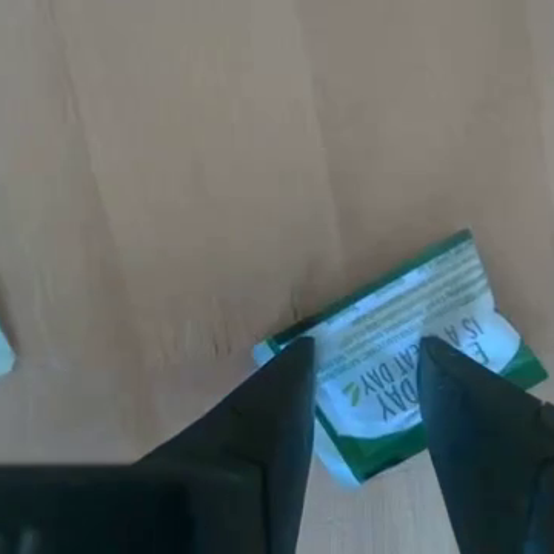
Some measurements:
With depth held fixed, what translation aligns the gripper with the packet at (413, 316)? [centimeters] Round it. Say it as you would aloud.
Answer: One centimetre right, one centimetre up.
